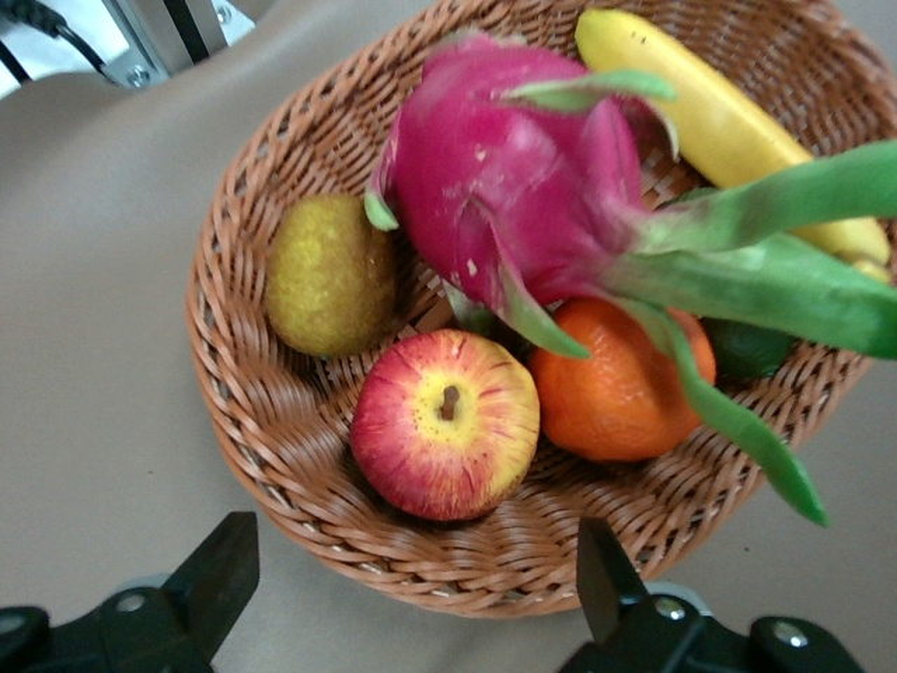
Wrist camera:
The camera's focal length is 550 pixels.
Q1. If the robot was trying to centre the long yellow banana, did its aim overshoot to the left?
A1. Yes

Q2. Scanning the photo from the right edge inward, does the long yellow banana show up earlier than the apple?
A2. Yes

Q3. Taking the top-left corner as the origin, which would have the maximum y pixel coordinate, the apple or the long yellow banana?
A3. The apple

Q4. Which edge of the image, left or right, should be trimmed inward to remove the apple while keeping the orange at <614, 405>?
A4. Left

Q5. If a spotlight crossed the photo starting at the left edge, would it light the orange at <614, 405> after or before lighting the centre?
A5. After

